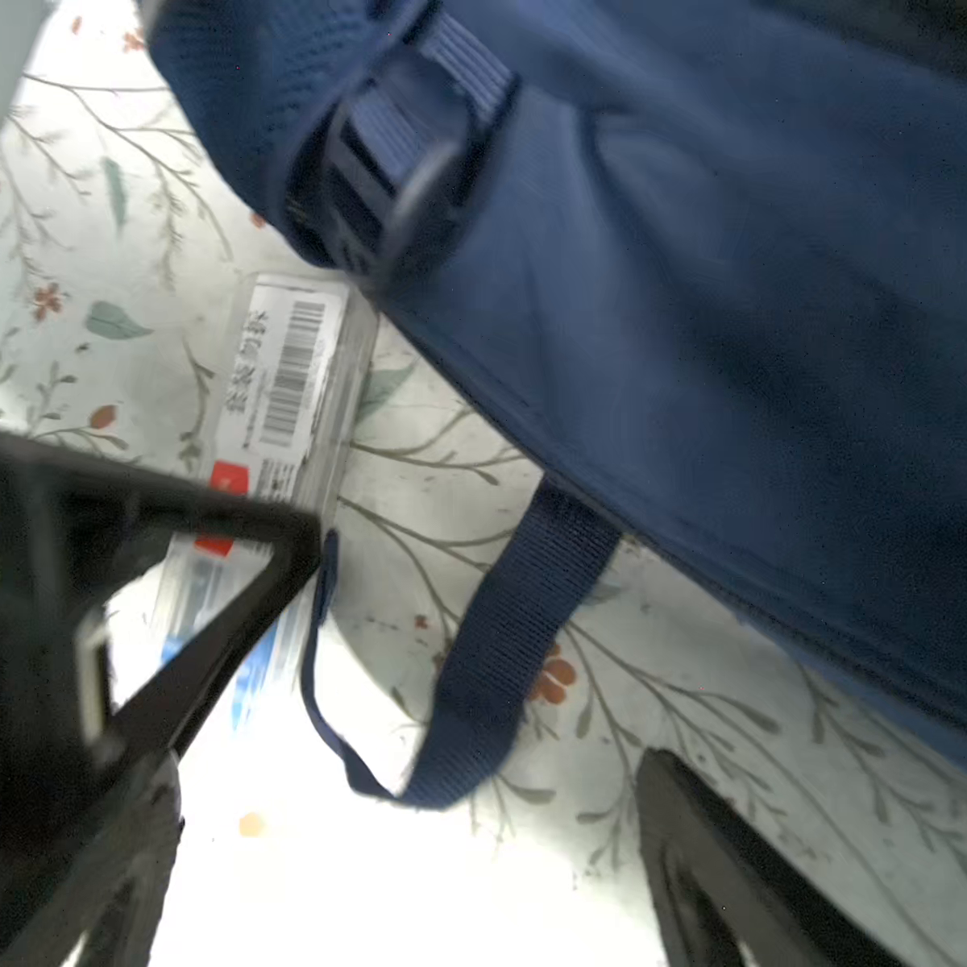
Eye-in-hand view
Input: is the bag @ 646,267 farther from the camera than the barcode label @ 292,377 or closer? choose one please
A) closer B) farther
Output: A) closer
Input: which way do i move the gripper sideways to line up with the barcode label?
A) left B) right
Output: A) left
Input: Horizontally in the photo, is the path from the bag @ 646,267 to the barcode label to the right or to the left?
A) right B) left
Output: B) left
